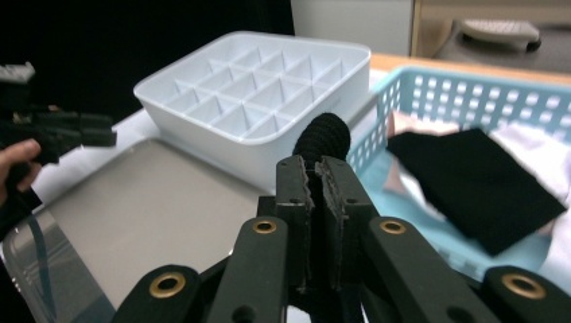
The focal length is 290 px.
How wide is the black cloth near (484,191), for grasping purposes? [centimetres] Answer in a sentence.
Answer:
The true width of the black cloth near (484,191) is 7.5 centimetres.
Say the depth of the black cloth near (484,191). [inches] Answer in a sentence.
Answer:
Along the camera's viewing axis, the black cloth near (484,191) is 9.8 inches out.
